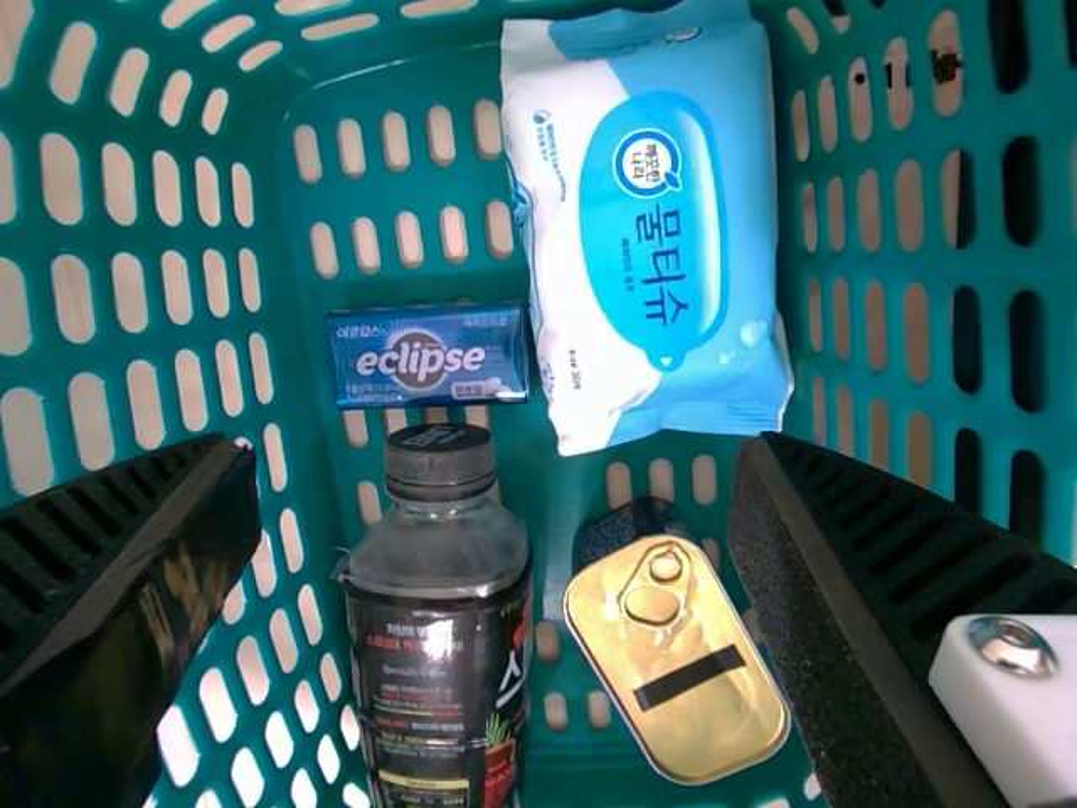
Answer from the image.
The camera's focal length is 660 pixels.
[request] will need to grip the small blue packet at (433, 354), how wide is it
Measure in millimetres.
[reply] roughly 37 millimetres
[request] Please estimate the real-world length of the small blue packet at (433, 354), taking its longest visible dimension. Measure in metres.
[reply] close to 0.075 metres
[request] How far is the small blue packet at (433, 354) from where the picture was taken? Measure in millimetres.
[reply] Somewhere near 246 millimetres.
